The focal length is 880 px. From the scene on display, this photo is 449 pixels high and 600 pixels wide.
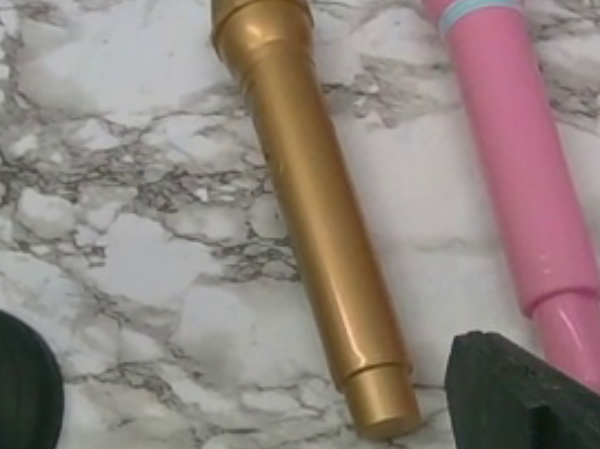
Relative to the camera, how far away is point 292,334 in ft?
1.20

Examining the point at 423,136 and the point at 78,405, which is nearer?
the point at 78,405

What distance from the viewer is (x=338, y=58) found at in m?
0.43

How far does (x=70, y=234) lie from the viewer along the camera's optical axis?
42.0 centimetres

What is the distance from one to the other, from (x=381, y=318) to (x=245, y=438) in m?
0.07

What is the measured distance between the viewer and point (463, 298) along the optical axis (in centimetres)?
35.6

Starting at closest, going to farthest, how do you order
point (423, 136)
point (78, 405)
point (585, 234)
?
point (585, 234) → point (78, 405) → point (423, 136)

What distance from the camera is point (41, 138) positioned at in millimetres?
455

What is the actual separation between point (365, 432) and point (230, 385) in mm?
67

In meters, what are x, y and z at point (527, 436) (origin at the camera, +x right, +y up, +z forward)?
(0.029, -0.027, 0.111)

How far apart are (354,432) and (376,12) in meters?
0.21

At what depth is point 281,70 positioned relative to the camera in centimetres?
39.0

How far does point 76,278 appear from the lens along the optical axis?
406 mm

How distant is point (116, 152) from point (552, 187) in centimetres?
21.5

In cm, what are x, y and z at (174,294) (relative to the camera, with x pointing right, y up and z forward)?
(-5.7, -3.1, 38.9)

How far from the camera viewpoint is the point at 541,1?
1.380 ft

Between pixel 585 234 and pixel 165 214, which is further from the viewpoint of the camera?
pixel 165 214

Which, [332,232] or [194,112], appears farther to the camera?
[194,112]

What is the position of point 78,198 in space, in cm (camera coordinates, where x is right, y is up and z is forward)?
(-11.0, 1.3, 42.9)

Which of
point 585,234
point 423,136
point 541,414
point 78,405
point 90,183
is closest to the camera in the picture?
point 541,414

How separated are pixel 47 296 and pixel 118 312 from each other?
0.04 meters

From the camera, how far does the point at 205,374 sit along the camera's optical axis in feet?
1.20

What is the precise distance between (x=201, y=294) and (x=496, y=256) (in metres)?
0.13
